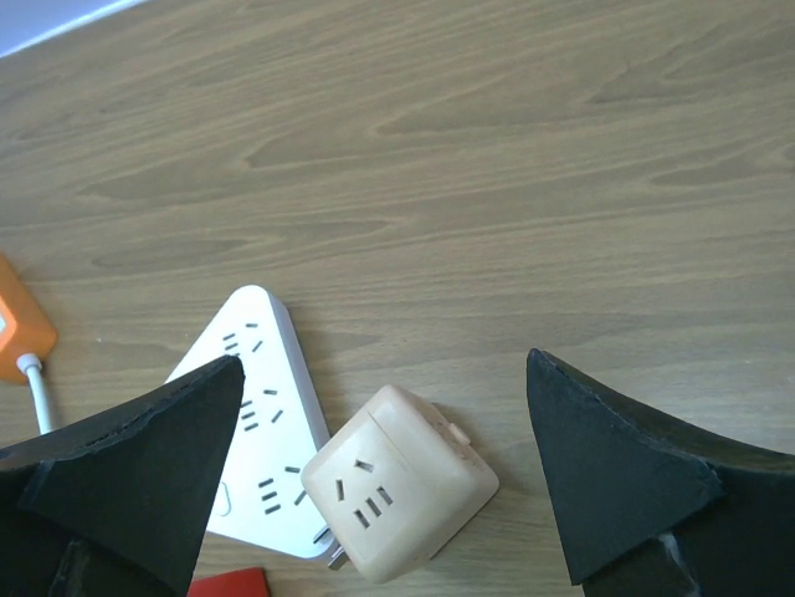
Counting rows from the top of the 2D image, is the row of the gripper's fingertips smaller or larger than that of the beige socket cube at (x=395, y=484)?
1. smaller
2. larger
1
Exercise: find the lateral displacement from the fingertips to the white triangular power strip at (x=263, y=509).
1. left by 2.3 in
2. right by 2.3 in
1
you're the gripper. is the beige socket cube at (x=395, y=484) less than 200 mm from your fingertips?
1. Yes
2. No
1
